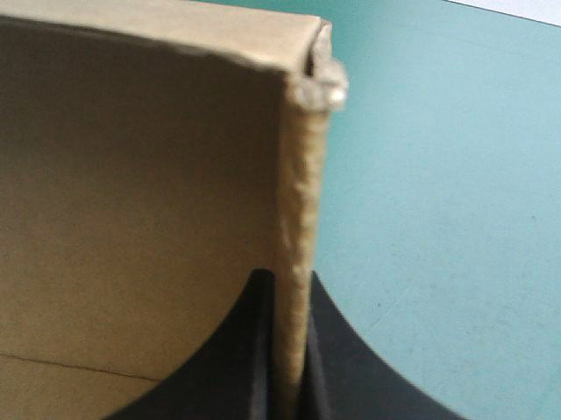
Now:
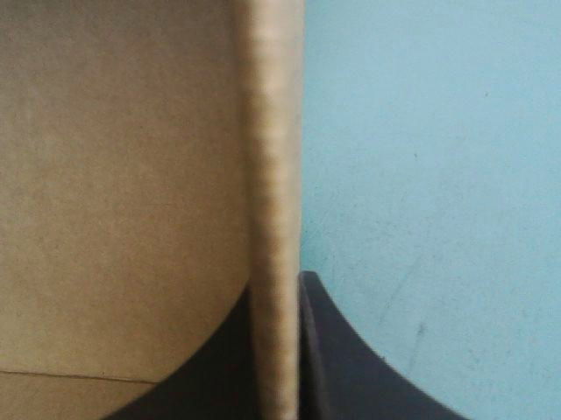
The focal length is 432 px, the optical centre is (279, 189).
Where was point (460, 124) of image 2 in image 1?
out of view
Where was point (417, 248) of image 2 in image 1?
[539, 319]
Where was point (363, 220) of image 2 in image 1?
[449, 269]
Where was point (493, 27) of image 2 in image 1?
out of view
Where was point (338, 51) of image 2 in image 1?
[406, 66]
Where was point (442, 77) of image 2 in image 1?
[541, 104]
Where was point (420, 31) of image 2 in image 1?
[506, 56]
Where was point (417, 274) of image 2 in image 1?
[544, 362]
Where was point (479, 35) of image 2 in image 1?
out of view
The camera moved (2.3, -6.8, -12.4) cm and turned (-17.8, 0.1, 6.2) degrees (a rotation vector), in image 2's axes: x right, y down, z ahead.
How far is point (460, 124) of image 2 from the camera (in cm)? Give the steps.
In image 1: out of view, so can't triangulate
Estimated depth ~ 38.4 cm
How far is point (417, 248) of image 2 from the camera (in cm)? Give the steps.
In image 1: (539, 319)
Lens distortion: small
Without the rotation = (539, 319) rotated by (17.8, -0.1, -6.2) degrees = (534, 154)
Parallax in x = 534 - 417 = 117 px
Pixels from centre = 534 - 279 = 255 px
Depth = (focal length * move right - pixels from centre * move ahead) / parallax = (432 * 2.3 - 255 * (-12.4)) / 117 = (993.6 - (-3162)) / 117 = 4155.6 / 117 = 35.5 cm
